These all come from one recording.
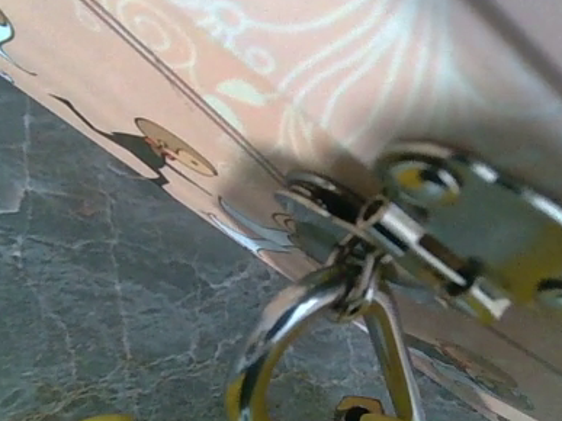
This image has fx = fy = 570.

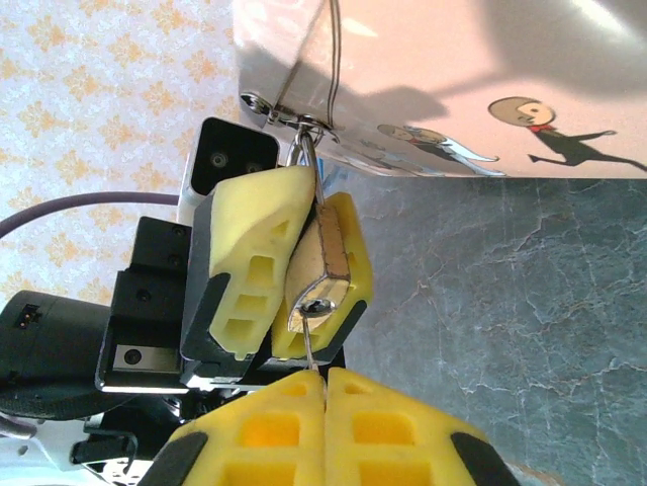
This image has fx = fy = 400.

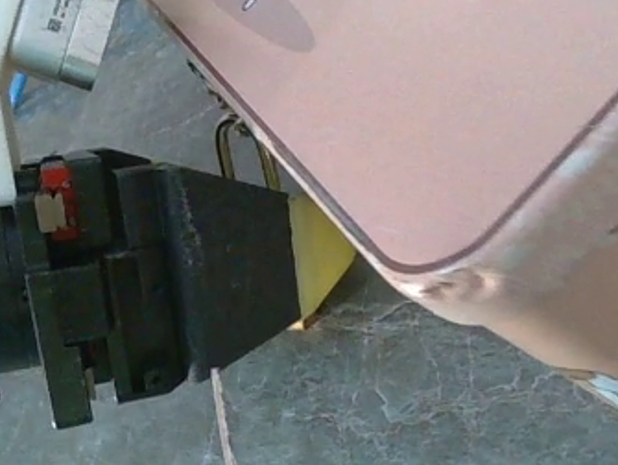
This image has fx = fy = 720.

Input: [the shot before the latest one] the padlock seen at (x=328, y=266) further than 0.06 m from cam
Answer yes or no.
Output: yes
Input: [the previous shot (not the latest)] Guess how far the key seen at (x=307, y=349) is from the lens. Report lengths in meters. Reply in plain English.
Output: It's roughly 0.123 m from the lens.
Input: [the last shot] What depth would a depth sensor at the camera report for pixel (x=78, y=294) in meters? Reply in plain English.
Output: I'd say 0.173 m.
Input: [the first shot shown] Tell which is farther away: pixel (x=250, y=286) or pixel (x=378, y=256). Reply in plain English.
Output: That would be pixel (x=250, y=286).
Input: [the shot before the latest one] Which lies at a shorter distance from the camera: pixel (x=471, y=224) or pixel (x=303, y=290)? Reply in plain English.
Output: pixel (x=303, y=290)
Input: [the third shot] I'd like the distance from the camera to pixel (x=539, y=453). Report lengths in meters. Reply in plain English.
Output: Approximately 0.176 m.
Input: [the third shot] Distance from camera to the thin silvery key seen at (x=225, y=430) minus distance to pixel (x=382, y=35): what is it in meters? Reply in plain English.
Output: That's about 0.106 m.
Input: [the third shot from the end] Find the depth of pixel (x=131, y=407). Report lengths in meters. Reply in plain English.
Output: It's 0.104 m away.
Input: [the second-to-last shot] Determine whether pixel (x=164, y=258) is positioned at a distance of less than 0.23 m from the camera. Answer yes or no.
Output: yes
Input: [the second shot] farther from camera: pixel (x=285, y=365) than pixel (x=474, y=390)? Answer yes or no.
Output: no
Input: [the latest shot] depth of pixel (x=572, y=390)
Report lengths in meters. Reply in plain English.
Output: Looks like 0.178 m.
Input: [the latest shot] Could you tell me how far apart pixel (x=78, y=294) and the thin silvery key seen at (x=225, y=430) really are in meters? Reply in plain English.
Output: Best guess: 0.096 m.
